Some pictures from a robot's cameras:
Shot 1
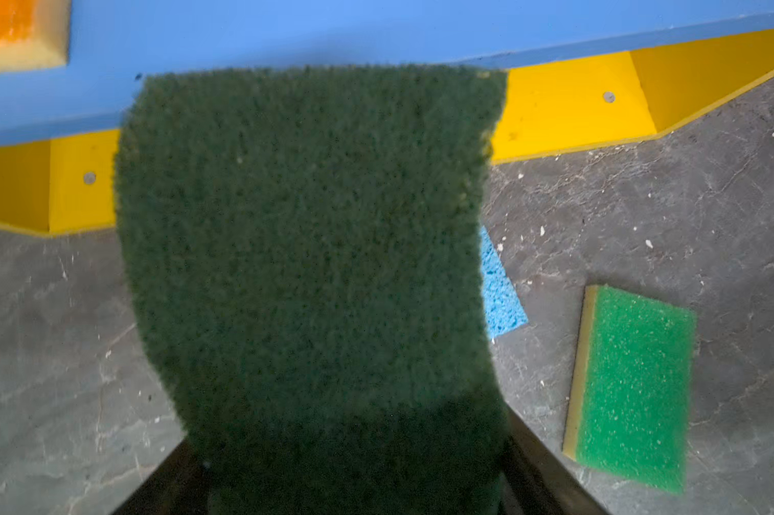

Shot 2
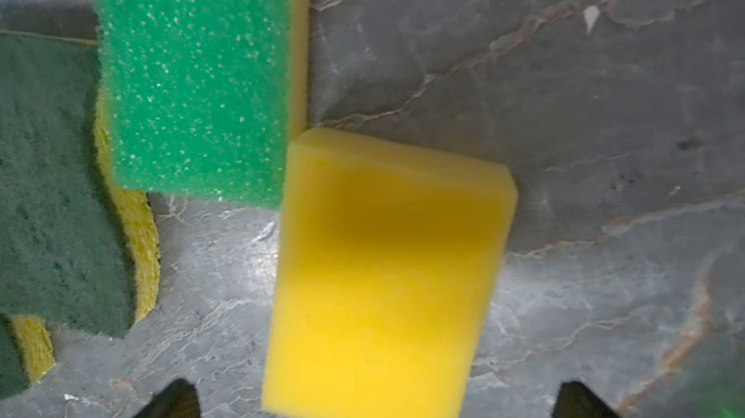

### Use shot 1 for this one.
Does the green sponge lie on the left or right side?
Right.

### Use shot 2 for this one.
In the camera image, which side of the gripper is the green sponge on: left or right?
Left.

